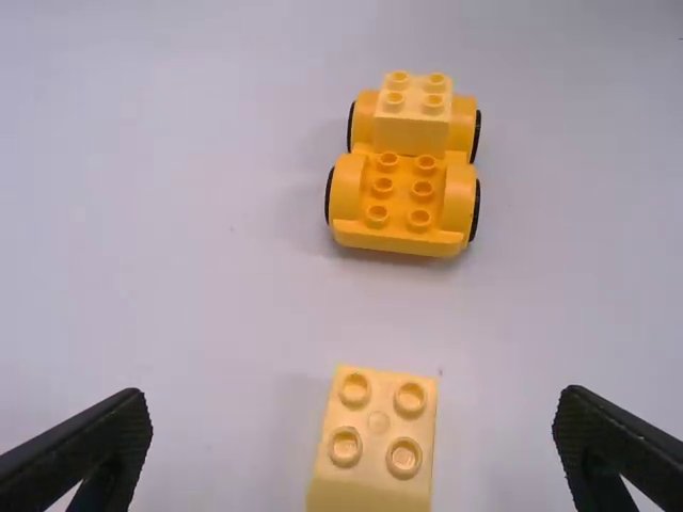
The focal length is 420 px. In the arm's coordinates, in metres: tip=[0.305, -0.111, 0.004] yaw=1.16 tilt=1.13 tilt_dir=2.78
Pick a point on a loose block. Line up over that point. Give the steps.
Loose block: pixel (374, 494)
Spot straight below the gripper: (361, 442)
Offset right in the picture: about 0.002 m
Offset up in the picture: about -0.013 m
Picture right, in the arm's axes = (cos(yaw), sin(yaw)) = (cos(1.16), sin(1.16)) = (0.399, 0.917)
Picture up, in the arm's axes = (-sin(yaw), cos(yaw)) = (-0.917, 0.399)
Move = offset right * picture right + offset up * picture up = 0.002 * (0.399, 0.917) + (-0.013) * (-0.917, 0.399) = (0.013, -0.003) m
Goal = tip + move = (0.305, -0.111) + (0.013, -0.003) = (0.318, -0.114) m
Distance to move = sqrt(0.013^2 + (-0.003)^2) = 0.013 m
Lined up before the move (within 0.02 m)? 0.013 < 0.02, so yes
